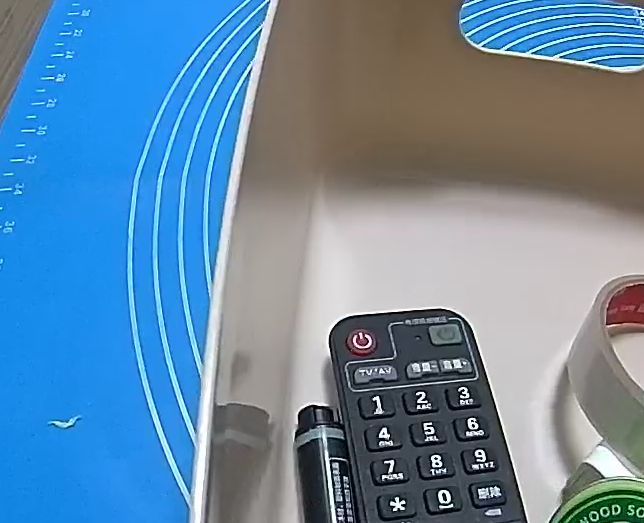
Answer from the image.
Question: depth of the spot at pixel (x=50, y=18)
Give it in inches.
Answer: Roughly 15.1 in from the viewpoint.

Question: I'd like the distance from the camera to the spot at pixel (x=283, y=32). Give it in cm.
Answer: 19.0 cm or so.

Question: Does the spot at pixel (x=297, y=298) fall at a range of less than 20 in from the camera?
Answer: yes

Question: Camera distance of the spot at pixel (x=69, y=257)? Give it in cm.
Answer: Roughly 27.7 cm from the viewpoint.

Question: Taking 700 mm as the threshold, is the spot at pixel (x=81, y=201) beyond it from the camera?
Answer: no

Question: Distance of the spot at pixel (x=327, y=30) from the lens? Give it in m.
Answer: Approximately 0.245 m.

